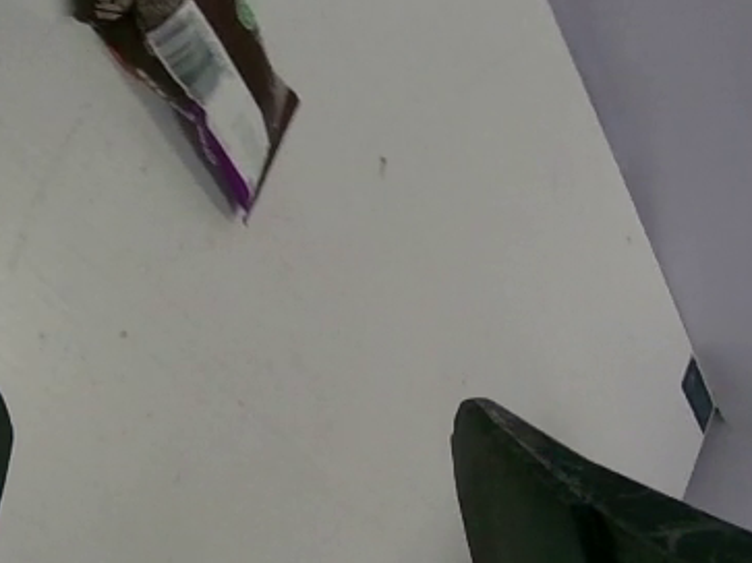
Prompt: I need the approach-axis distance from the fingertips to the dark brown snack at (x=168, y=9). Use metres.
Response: 0.164 m.

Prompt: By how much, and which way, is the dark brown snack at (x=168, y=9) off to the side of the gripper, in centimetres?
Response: Left: 2.4 cm.

